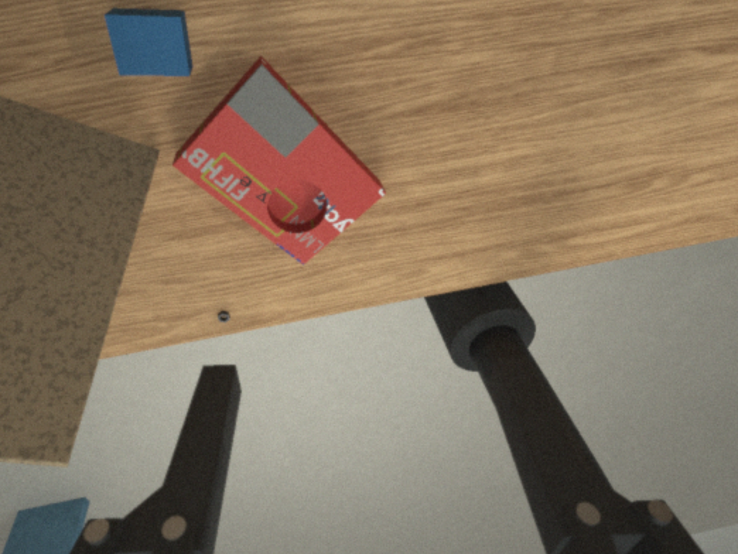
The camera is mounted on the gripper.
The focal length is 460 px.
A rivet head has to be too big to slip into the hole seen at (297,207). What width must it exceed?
approximately 4 centimeters
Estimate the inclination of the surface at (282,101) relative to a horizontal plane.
approximately 1 degree
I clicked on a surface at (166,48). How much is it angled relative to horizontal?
approximately 0 degrees
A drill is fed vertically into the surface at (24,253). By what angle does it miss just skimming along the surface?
approximately 21 degrees
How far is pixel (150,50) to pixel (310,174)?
approximately 12 centimeters
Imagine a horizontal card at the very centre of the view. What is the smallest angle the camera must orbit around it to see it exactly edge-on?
approximately 51 degrees
